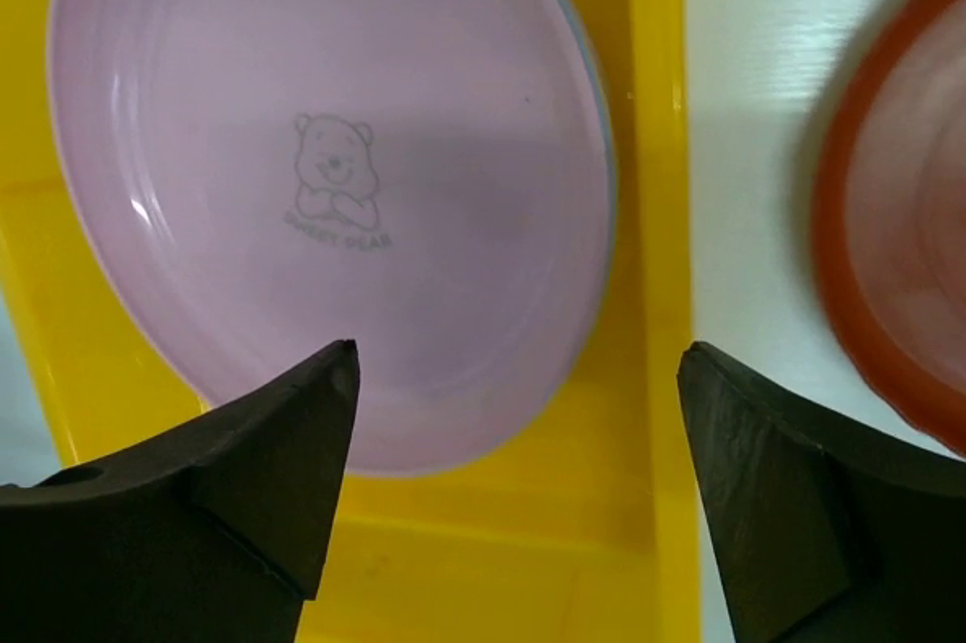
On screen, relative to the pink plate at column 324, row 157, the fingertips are lower.
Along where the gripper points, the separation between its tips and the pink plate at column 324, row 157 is 73 mm.
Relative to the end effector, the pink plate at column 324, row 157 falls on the left.
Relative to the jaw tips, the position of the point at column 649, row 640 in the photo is lower.
